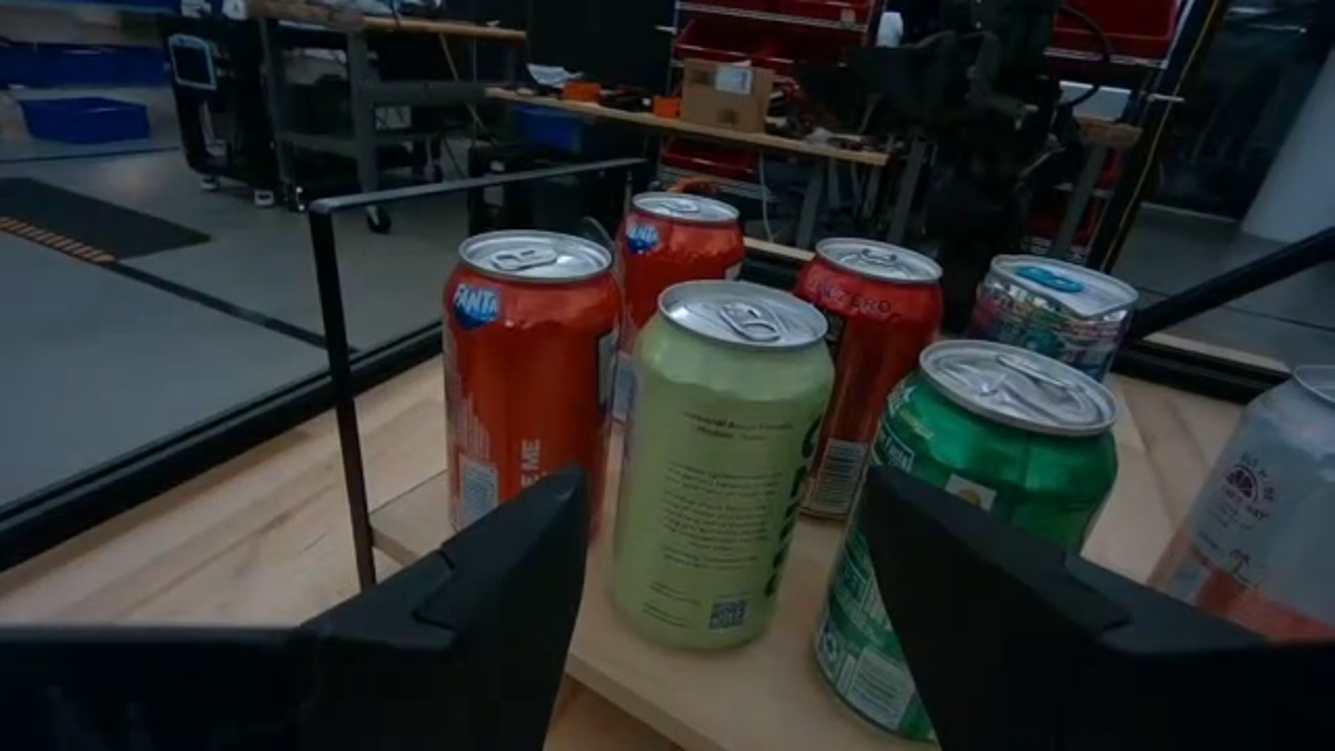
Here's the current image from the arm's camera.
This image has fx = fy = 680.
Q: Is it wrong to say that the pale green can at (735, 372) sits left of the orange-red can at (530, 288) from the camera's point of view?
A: yes
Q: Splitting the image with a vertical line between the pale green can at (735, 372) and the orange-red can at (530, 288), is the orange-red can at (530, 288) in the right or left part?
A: left
